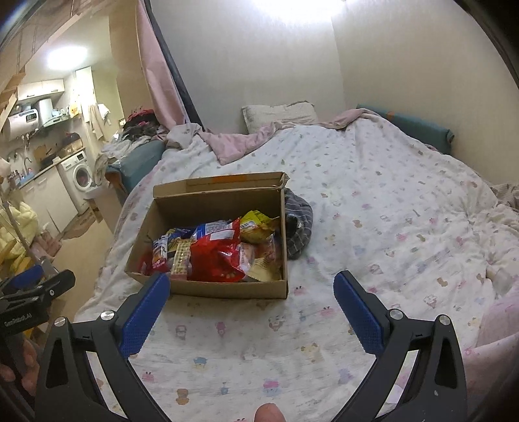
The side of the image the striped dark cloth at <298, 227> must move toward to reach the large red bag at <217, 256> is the left.
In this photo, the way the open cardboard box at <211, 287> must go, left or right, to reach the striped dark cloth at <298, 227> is right.
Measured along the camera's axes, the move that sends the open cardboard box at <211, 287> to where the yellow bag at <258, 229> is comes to 2.9 inches to the right, 3.4 inches up and 2.8 inches forward.
